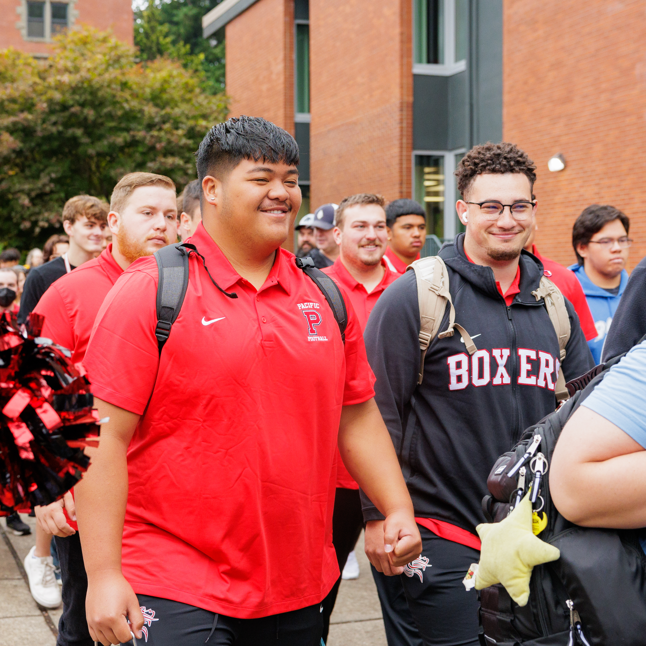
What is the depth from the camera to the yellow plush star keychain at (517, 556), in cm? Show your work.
Edges: (529, 493), (464, 585)
Real size parallel to the image plane ≈ 27.2 cm
Apparent size = √((529 − 464)² + (585 − 493)²) = 113 px
Focal length ≈ 820 px
Depth = focal length × real size / apparent size = 820 × 27.2 / 113 = 197.4 cm
